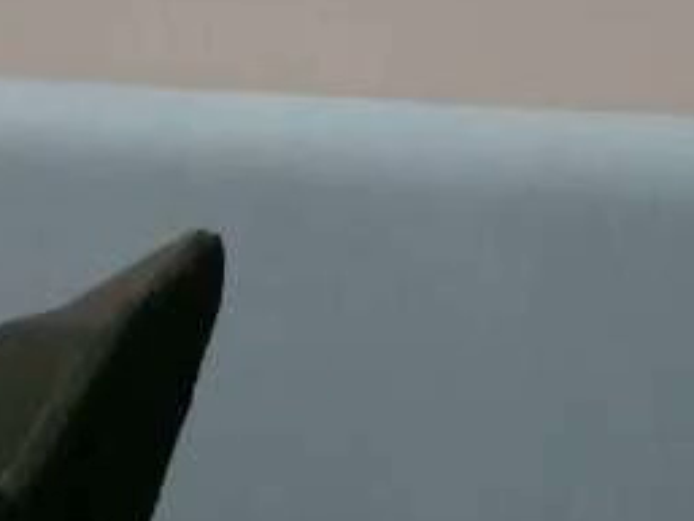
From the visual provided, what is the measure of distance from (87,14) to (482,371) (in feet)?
1.51

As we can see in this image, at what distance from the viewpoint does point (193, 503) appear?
842 mm

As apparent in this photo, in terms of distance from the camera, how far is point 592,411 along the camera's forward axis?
0.67m

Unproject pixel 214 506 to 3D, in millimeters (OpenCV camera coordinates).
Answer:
(-118, 170, 835)

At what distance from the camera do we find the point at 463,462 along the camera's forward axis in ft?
2.38

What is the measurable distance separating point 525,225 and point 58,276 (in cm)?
43.4

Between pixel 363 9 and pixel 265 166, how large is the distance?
135 millimetres

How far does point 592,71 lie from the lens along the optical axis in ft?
2.32

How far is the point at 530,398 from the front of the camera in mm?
691

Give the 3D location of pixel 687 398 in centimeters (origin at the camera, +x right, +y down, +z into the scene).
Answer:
(26.2, 8.0, 64.2)

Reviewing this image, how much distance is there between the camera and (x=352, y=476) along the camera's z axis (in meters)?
0.77

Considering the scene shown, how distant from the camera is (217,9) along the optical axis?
32.58 inches

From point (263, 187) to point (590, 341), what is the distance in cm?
28.6

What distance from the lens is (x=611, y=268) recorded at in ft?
2.12

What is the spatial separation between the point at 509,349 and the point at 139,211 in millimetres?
334

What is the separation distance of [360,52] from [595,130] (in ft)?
0.75

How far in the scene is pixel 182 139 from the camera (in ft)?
2.54

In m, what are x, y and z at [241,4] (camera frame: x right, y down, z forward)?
(-0.091, -0.173, 0.817)
